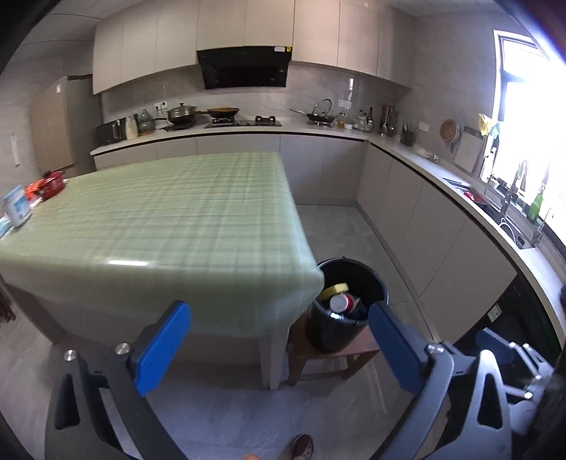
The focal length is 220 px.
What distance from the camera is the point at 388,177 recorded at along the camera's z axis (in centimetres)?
156.0

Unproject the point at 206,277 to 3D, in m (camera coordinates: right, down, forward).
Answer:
(-0.110, 0.057, 0.329)

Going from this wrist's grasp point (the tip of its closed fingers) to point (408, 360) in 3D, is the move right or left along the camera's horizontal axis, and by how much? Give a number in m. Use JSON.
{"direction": "right", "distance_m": 0.052}

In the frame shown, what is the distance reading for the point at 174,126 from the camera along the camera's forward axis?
1813mm

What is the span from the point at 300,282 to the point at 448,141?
1962mm

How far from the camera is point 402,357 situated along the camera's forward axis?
69 mm

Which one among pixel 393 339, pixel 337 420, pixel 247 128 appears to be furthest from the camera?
pixel 247 128

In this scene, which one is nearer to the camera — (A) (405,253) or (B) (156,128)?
(A) (405,253)

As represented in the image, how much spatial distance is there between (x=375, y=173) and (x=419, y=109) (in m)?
0.94

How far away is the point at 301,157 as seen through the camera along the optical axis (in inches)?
75.82

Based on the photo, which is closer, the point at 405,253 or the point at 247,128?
the point at 405,253

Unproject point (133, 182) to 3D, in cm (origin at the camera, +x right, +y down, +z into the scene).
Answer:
(-50.7, -20.9, 62.8)

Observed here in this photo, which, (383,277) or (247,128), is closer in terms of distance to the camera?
(383,277)

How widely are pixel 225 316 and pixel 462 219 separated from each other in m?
1.22

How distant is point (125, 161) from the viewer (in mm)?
1752

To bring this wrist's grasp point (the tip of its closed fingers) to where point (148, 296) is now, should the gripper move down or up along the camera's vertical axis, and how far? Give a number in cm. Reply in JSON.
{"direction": "down", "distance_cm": 6.2}

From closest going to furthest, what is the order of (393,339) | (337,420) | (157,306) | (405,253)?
(393,339) < (157,306) < (337,420) < (405,253)

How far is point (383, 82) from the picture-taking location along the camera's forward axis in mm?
1784

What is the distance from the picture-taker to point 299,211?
84.99 inches

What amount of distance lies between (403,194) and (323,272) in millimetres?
1182

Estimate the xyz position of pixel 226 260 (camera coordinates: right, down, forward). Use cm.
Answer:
(-8.2, 3.3, 35.4)

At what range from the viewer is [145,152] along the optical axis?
1732mm

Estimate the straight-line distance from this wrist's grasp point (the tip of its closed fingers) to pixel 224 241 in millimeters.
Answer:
282

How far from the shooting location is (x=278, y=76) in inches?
68.89

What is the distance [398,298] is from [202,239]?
4.655 feet

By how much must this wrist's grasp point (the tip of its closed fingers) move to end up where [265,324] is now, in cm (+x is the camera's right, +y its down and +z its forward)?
(-1.9, 11.7, 24.5)

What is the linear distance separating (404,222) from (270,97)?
1838 mm
